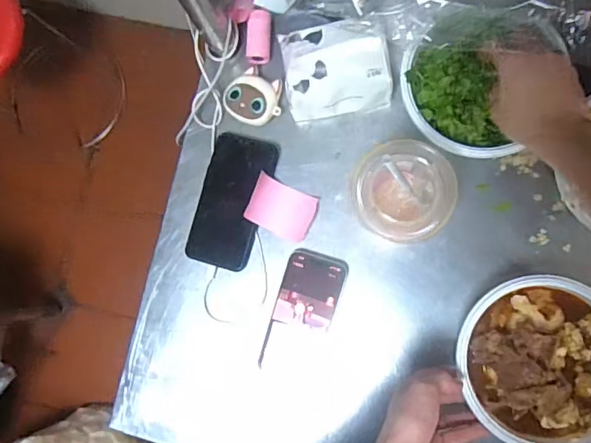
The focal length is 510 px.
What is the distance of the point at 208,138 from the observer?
2.073 feet

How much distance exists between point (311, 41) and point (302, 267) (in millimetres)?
256

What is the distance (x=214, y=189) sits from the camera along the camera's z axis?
61.8cm

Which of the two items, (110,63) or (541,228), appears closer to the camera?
(541,228)

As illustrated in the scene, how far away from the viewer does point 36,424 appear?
4.965ft

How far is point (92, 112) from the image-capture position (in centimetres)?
157.7

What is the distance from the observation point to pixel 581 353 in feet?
1.664

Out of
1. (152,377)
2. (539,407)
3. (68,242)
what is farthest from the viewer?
(68,242)

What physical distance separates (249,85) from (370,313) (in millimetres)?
306

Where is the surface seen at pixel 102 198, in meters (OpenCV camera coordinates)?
(-0.600, -0.072, 1.594)

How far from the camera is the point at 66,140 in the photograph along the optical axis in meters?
1.597

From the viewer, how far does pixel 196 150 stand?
63.5 cm

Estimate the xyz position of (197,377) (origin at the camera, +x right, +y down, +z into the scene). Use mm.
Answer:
(-116, 185, 609)

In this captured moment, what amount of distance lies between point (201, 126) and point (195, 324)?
243 mm

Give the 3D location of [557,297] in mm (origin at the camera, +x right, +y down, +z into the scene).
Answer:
(271, 79, 518)

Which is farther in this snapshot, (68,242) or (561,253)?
(68,242)

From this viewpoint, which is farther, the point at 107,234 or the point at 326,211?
the point at 107,234

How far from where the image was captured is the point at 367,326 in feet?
1.974

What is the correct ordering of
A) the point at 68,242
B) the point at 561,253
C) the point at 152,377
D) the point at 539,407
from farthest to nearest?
the point at 68,242 > the point at 152,377 > the point at 561,253 > the point at 539,407

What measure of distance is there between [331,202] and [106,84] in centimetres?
121.3

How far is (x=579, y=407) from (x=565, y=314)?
0.094 m

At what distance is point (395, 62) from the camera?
54.6 cm

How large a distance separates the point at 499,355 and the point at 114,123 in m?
1.413
